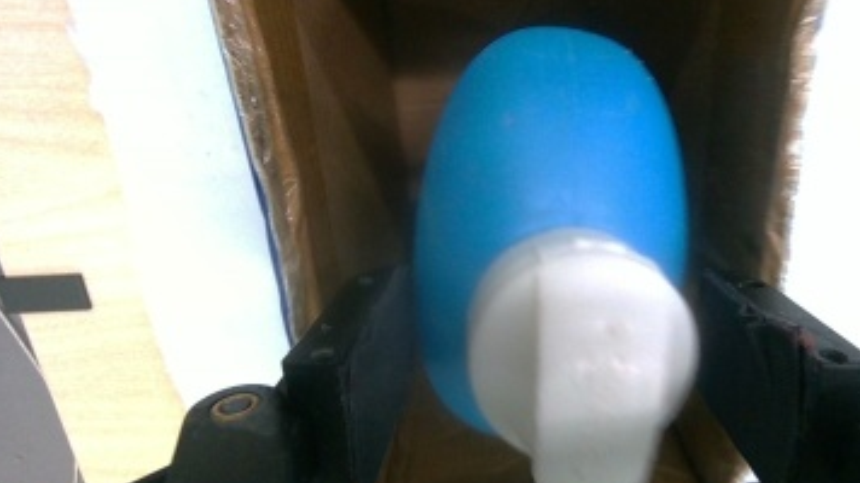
Side to side, the width of the white cap is about 25 mm.
As far as I can tell, the white cap is 57 mm from the camera.
